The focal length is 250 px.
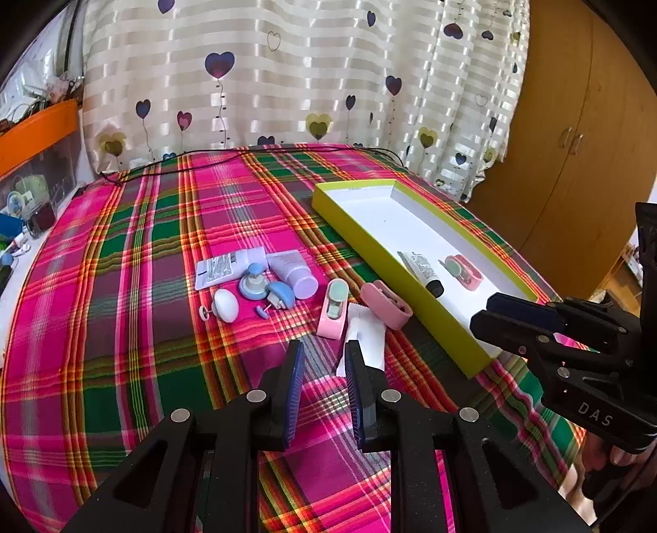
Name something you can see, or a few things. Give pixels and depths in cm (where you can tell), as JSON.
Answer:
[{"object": "yellow-rimmed white tray", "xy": [357, 226], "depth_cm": 25.7}, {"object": "white packet", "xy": [364, 336]}, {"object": "black cable", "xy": [238, 158]}, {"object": "purple tube", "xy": [292, 272], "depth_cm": 20.8}, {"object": "wooden wardrobe", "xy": [575, 135]}]

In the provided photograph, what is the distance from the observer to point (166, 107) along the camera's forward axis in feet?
1.223

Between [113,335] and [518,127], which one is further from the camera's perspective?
[518,127]

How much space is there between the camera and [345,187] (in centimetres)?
33.5

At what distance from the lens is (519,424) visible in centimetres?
14.8

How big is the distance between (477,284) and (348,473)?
0.232 metres

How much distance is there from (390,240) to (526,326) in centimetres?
21.0

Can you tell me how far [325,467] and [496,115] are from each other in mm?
1119

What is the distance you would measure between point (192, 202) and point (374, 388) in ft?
1.106

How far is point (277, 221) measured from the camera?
0.970 ft

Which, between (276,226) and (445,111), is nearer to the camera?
(276,226)

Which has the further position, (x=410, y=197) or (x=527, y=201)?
(x=527, y=201)

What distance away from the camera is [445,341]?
19.5cm

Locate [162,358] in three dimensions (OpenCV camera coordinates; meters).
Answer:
(-0.123, 0.057, 0.155)

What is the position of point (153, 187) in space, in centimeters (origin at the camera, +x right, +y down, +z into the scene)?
(-29.2, -15.8, 33.1)

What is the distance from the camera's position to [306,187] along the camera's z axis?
378mm

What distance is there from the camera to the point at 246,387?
15.6 cm

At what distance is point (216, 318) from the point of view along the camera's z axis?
0.189 metres
